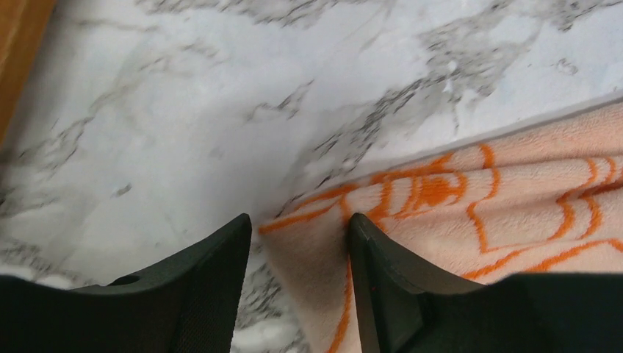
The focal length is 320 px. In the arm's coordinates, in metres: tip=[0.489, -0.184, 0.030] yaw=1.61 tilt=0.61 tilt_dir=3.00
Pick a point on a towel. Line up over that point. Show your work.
Towel: at (502, 207)
Where the gripper would land: (297, 213)
Error right in the picture ≈ 0.107 m
Error up in the picture ≈ 0.000 m
Picture right, in the arm's axes = (cos(yaw), sin(yaw)) = (cos(1.61), sin(1.61)) = (-0.039, 0.999)
Picture up, in the arm's axes = (-sin(yaw), cos(yaw)) = (-0.999, -0.039)
Move = error right × picture right + error up × picture up = 0.107 × (-0.039, 0.999) + 0.000 × (-0.999, -0.039) = (-0.004, 0.107) m
Target = tip + move = (0.489, -0.184) + (-0.004, 0.107) = (0.485, -0.077) m
Distance to move = √((-0.004)² + 0.107²) = 0.107 m
Lined up to begin with (within 0.02 m)? 0.107 ≥ 0.02, so no
